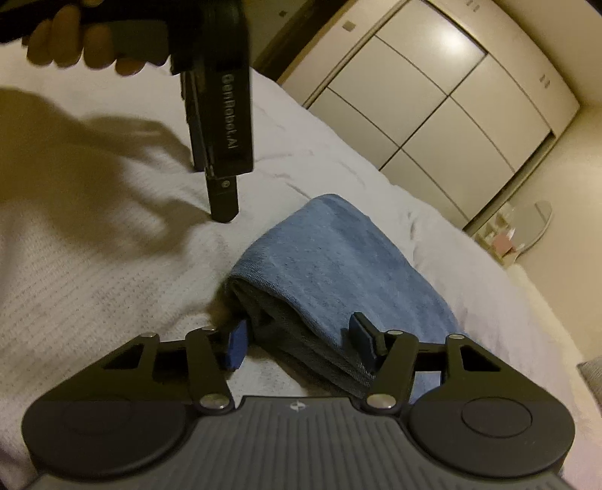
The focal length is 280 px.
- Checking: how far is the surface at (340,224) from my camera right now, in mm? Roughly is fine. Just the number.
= 245
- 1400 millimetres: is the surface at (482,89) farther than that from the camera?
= yes
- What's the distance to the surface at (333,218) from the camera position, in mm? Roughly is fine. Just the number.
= 248
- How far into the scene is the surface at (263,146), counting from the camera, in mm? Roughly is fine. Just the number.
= 406
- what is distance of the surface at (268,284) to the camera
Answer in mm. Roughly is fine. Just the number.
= 121
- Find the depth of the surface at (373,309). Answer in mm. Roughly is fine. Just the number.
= 188
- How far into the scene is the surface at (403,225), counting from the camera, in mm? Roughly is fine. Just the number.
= 654
